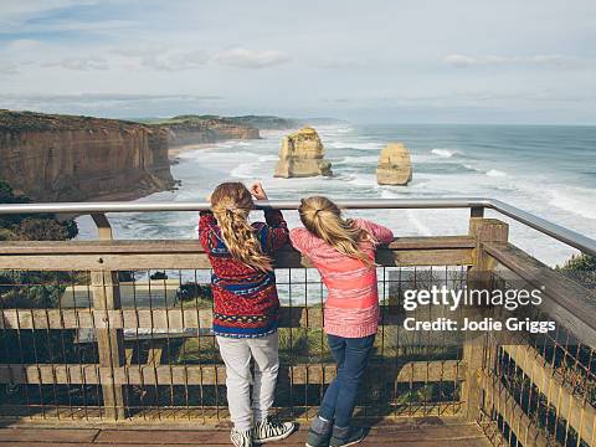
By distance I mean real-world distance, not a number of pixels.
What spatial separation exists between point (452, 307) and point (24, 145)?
39033 millimetres

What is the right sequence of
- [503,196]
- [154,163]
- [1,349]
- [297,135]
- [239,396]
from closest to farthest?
1. [239,396]
2. [1,349]
3. [503,196]
4. [154,163]
5. [297,135]

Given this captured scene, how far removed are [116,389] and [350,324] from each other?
1568 mm

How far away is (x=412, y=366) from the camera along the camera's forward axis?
11.2 feet

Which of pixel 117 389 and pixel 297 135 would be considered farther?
pixel 297 135

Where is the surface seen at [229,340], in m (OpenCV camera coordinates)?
(-0.37, 0.64, 3.05)

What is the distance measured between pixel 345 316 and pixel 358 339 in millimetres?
161

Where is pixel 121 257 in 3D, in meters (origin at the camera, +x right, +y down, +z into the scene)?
(-1.01, 0.19, 3.23)

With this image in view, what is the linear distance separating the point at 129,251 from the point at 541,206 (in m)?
43.5

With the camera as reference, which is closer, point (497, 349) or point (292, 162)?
point (497, 349)

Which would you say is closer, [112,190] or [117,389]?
[117,389]

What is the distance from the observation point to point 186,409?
142 inches

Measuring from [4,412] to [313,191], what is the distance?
53.4m

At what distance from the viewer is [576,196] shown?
46.2 m

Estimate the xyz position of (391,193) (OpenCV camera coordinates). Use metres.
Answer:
(8.95, -2.90, 53.03)

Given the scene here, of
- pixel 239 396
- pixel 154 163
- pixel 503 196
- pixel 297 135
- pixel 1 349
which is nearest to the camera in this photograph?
pixel 239 396

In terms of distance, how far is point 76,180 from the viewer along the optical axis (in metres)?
44.3

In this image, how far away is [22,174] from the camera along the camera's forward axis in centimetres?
3728

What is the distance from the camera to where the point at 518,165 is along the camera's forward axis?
74303 millimetres

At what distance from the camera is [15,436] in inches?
134

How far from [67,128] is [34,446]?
44014 mm

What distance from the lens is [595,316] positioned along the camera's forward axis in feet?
6.68

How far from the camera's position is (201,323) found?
3299 millimetres
